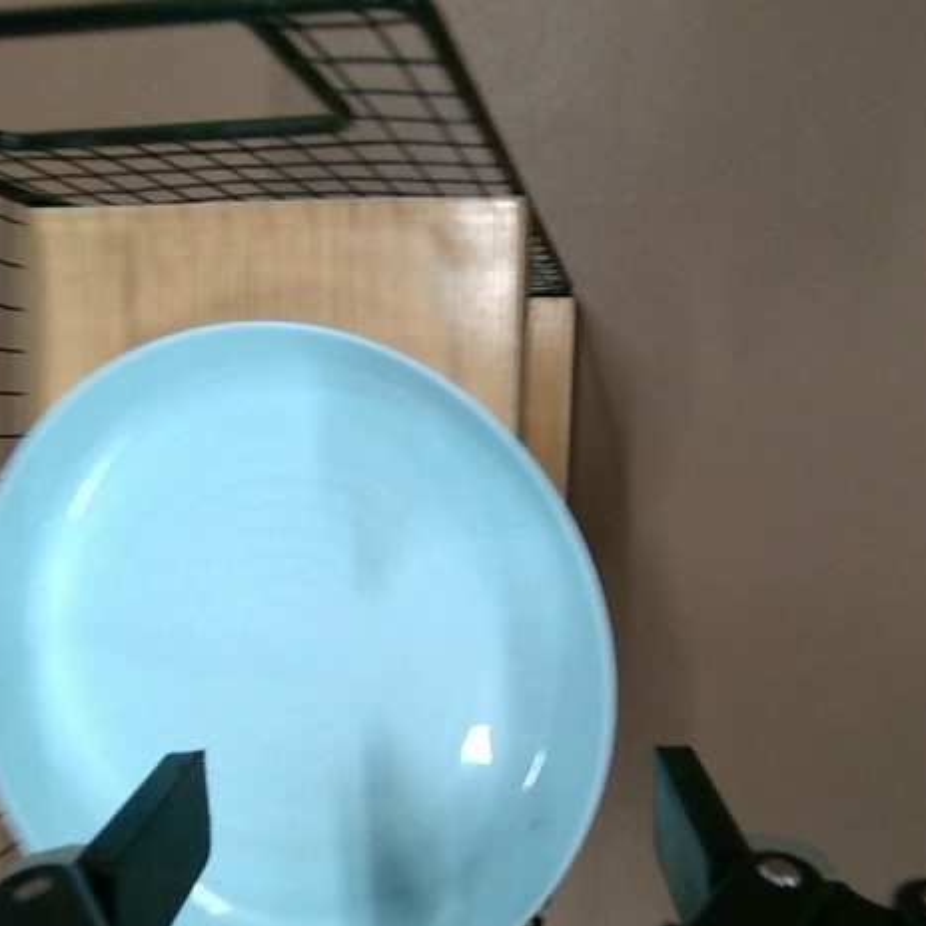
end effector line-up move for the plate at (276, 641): Left by 41 mm, up by 16 mm.
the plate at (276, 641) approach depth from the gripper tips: 34 mm.
